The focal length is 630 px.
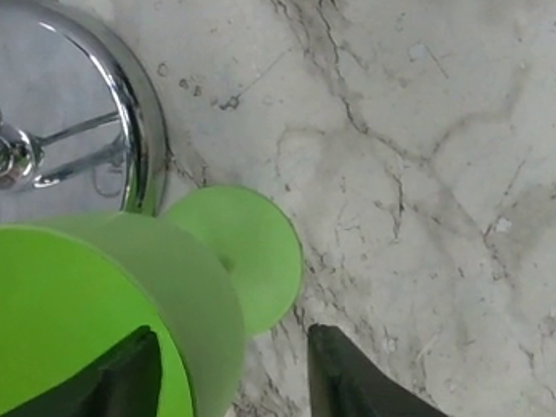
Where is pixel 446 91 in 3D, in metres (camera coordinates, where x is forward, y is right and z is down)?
(0.271, 0.071, -0.049)

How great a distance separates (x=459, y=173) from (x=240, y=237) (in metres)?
0.102

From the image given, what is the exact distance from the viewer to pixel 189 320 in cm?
13.7

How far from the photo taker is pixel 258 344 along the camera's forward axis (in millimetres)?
300

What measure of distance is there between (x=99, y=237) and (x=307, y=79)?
166mm

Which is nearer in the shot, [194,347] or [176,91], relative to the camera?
[194,347]

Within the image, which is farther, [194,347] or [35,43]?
[35,43]

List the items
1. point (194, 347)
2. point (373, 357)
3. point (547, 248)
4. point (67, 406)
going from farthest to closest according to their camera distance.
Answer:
1. point (373, 357)
2. point (547, 248)
3. point (194, 347)
4. point (67, 406)

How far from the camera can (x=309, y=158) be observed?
0.937ft

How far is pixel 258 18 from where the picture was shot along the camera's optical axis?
0.930ft

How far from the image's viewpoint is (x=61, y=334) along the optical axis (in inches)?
6.73

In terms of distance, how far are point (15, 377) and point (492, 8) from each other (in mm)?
226

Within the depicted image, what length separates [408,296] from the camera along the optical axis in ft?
0.930

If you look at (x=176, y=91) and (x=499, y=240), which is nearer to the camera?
(x=499, y=240)

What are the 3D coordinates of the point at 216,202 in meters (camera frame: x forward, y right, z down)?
(0.295, -0.029, -0.003)

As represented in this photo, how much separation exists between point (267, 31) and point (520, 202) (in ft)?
0.433

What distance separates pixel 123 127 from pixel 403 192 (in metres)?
0.128

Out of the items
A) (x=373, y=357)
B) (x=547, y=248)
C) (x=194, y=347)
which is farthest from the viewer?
(x=373, y=357)

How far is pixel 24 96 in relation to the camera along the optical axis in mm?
291

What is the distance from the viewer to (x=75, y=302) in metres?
0.167

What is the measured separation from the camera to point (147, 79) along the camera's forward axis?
296 mm

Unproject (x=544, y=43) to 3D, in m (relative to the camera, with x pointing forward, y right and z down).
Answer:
(0.262, 0.108, -0.066)
